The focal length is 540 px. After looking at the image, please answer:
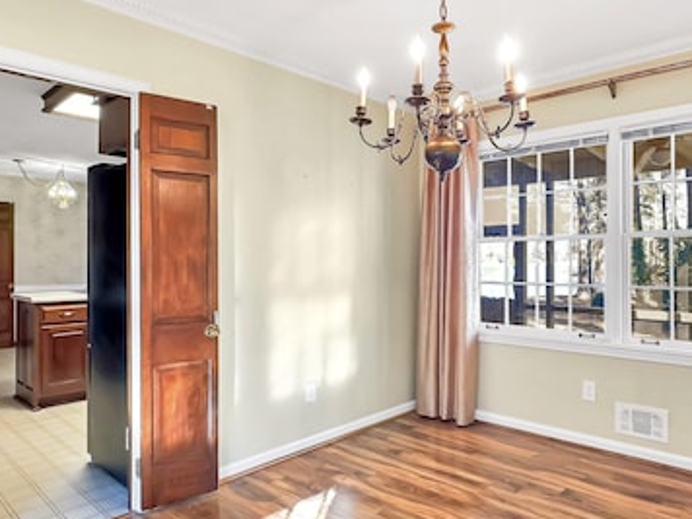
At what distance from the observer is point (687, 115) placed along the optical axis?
3283mm

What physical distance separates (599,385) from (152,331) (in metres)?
2.94

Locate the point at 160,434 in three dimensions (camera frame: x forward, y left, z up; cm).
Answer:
(297, 99, -95)

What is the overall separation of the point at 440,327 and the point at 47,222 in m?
7.17

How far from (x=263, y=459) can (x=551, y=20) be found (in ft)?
10.5

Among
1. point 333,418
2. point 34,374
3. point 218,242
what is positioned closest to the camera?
point 218,242

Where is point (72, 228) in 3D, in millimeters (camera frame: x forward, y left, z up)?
(9088, 4397, 496)

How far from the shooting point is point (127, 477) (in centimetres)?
317

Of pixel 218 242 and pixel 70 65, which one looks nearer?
pixel 70 65

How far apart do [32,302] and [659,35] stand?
5.15 meters

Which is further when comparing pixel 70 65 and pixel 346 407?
pixel 346 407

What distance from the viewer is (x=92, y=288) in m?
3.67

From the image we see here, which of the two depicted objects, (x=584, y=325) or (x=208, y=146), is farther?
(x=584, y=325)

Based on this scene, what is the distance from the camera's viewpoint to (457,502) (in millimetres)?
2943

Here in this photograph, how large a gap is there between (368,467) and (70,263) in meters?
7.33

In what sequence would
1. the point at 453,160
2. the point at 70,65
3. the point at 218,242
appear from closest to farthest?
the point at 453,160
the point at 70,65
the point at 218,242

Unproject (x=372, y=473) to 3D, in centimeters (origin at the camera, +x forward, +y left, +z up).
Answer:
(338, -18, -135)

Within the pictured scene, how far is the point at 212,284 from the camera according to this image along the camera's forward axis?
10.4 ft

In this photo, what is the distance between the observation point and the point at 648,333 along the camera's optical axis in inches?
139

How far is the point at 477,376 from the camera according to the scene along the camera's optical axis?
4.33 meters

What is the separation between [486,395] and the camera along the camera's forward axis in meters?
4.30

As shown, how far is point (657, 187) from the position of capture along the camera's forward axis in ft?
11.5

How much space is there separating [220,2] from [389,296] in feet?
8.26
